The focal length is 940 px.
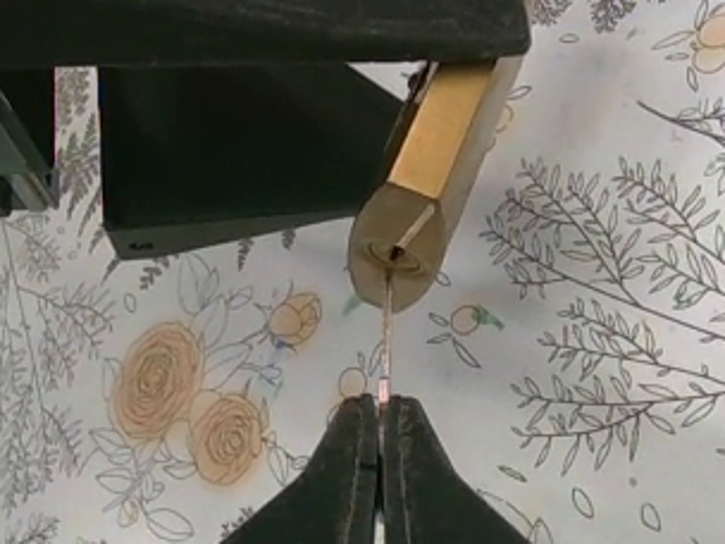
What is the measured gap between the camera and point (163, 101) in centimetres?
20.7

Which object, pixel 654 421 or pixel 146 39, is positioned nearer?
pixel 146 39

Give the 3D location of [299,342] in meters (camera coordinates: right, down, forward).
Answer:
(-0.018, 0.020, 0.269)

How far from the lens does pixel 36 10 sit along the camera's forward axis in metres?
0.12

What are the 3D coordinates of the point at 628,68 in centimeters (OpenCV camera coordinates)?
(6.8, -5.2, 23.8)

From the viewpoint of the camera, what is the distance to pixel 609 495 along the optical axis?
0.20 m

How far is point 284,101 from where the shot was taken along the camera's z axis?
8.13 inches

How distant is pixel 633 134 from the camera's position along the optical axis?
229mm

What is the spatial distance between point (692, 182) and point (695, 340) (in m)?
0.04

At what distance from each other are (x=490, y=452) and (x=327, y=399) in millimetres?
54

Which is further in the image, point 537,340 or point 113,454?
point 113,454

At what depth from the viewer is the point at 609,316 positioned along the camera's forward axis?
0.704 feet

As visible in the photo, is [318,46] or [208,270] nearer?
[318,46]

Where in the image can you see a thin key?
(385, 344)

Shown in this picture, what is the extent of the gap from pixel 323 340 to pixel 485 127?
12.5cm

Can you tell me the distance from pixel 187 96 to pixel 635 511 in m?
0.13

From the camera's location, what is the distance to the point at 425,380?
238mm

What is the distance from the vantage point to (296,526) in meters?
0.09
